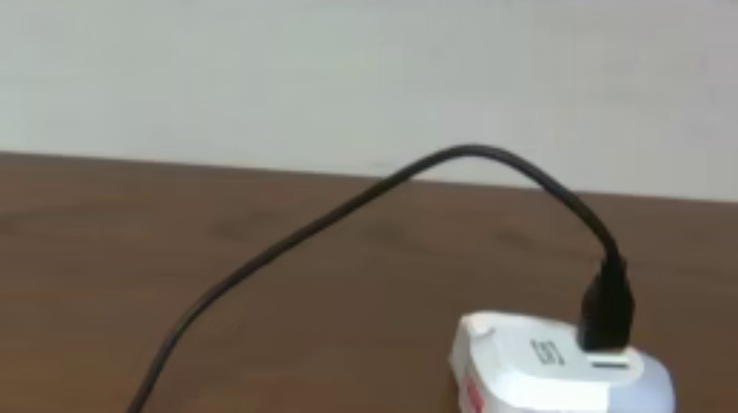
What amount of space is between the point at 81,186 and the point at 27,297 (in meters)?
0.133

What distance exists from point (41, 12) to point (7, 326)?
233 mm

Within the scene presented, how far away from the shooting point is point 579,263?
544 millimetres

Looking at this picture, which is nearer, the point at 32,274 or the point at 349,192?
the point at 32,274

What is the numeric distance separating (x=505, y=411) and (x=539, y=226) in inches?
10.11

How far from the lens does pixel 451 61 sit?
24.09 inches

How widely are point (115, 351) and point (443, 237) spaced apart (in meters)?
0.218

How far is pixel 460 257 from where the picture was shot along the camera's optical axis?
0.534 meters

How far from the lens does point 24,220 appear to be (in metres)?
0.506

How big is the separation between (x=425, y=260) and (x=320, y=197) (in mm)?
91

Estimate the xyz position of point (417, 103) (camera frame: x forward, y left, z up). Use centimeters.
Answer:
(62.1, -2.7, 6.4)

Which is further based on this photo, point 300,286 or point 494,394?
point 300,286

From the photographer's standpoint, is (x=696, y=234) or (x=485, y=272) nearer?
(x=485, y=272)

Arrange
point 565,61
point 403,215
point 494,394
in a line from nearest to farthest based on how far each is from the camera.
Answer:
point 494,394 < point 403,215 < point 565,61

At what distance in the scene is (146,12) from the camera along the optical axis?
56.9 cm

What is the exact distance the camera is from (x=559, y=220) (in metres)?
0.592

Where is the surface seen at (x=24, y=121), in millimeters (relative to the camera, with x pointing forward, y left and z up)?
(585, 225, 58)

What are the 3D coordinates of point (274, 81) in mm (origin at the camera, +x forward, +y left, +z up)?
(601, 61, 79)

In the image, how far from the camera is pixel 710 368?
46.5 cm

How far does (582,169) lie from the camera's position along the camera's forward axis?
2.144ft

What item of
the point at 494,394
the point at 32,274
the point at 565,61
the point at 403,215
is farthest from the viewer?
the point at 565,61

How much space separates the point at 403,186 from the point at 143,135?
0.559 ft

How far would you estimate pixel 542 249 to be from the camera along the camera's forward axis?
55.4 cm
